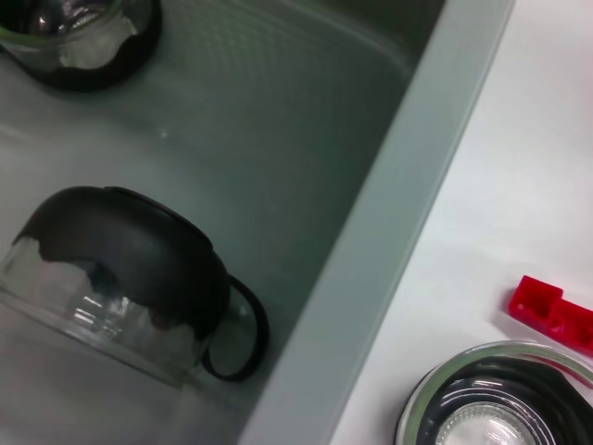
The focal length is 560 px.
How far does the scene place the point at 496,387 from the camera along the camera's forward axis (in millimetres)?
216

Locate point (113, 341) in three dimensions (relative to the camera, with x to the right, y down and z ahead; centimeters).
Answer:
(-5.1, 3.3, 16.4)

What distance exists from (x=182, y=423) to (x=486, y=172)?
16.9 cm

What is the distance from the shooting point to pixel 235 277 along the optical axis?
0.238 metres

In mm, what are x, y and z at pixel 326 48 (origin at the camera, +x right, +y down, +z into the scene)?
(18, -86, 274)

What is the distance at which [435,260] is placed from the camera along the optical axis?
245 millimetres

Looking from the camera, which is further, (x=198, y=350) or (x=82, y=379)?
(x=82, y=379)

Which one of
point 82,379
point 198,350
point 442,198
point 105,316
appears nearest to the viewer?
point 105,316

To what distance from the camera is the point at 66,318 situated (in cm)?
16.2

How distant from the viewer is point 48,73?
259 millimetres

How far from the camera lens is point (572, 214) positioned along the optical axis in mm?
248

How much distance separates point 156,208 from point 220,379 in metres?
0.081

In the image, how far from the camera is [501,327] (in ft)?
0.767

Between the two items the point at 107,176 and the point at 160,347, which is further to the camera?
the point at 107,176

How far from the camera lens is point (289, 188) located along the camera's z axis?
251 mm

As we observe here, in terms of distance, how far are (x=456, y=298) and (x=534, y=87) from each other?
111 mm

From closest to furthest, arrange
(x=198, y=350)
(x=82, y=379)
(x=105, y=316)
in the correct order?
(x=105, y=316), (x=198, y=350), (x=82, y=379)

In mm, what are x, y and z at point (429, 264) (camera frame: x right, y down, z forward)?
(60, 17, 245)

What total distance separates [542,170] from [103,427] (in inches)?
8.47

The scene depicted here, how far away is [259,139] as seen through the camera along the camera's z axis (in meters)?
0.261

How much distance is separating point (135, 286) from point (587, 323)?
0.172 meters

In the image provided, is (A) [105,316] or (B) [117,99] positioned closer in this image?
(A) [105,316]

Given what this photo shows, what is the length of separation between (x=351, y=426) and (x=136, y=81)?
7.33 inches
